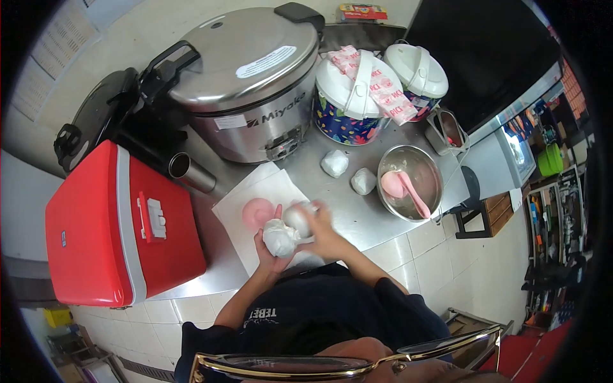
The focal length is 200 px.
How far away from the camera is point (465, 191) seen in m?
0.596

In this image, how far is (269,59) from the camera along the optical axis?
0.288 m

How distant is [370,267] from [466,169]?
1138 mm

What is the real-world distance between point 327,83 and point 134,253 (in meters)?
0.561

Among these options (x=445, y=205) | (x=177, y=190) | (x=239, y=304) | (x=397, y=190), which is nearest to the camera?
(x=239, y=304)

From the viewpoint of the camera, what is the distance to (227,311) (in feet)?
1.180

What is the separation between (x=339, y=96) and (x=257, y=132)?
25.0 cm

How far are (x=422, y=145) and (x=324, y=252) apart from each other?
58.4cm

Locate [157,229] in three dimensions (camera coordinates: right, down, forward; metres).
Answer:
(-0.291, 0.075, 0.325)

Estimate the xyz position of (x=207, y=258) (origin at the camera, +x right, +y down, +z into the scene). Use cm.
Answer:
(-29.4, 21.0, 56.0)

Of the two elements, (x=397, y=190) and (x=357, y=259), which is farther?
(x=397, y=190)

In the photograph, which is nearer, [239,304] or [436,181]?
[239,304]

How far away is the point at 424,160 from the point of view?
0.535 m

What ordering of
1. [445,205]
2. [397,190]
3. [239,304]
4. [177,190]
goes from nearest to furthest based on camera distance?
1. [239,304]
2. [177,190]
3. [397,190]
4. [445,205]

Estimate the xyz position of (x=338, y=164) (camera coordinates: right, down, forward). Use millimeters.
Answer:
(119, -86, 582)

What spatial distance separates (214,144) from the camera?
0.524 meters

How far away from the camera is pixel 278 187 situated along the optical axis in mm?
591

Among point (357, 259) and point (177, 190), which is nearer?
point (357, 259)

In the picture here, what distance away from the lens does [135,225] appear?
26.7 centimetres

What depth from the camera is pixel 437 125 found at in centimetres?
55.0

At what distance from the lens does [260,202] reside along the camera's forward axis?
1.780 feet

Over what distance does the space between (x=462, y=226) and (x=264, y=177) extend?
158.7 cm

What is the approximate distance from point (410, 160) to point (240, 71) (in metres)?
0.562
